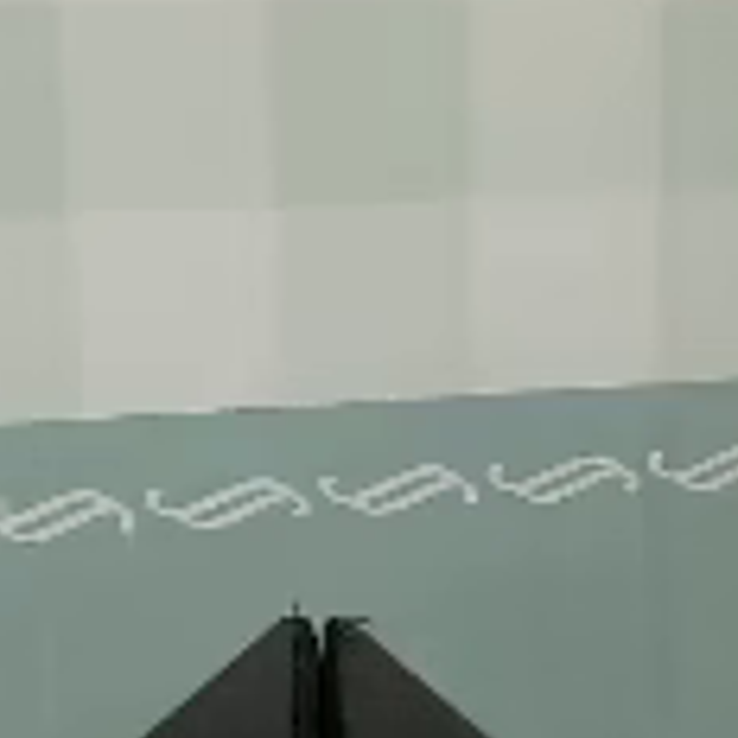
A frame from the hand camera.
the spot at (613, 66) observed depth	30.8 centimetres
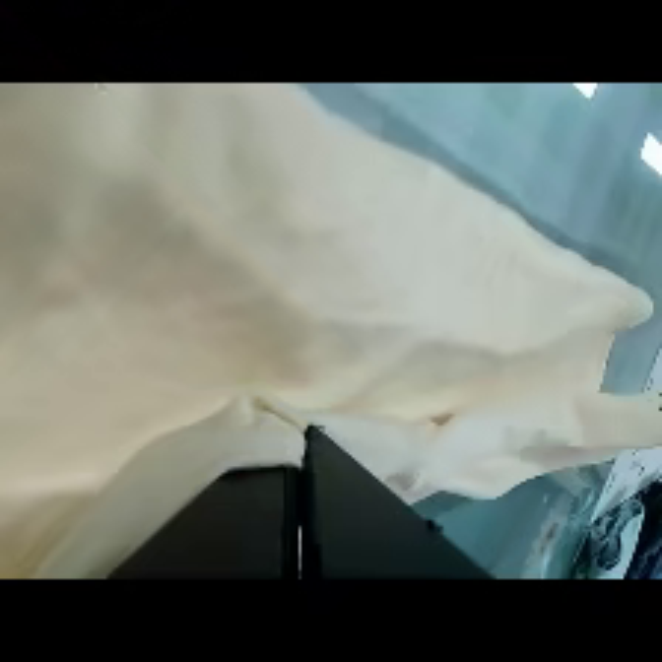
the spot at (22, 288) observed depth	19.8 centimetres
